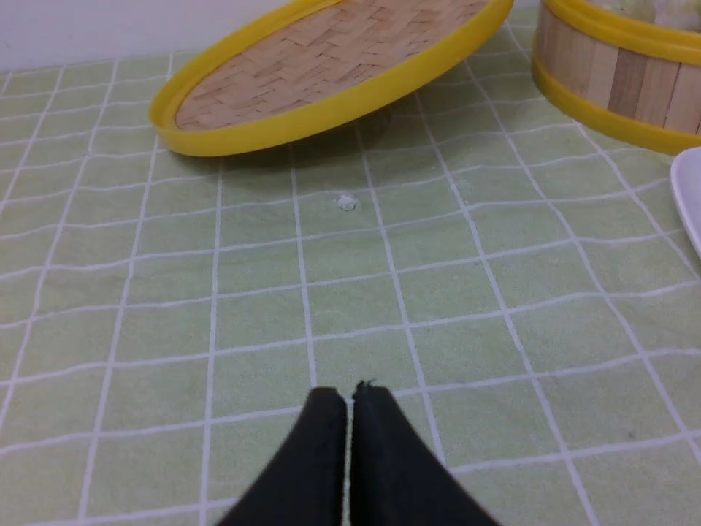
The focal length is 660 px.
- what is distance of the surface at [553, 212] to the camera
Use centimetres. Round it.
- 37 cm
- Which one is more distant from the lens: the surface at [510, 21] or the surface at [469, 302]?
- The surface at [510, 21]
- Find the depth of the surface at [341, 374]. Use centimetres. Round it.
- 29 cm
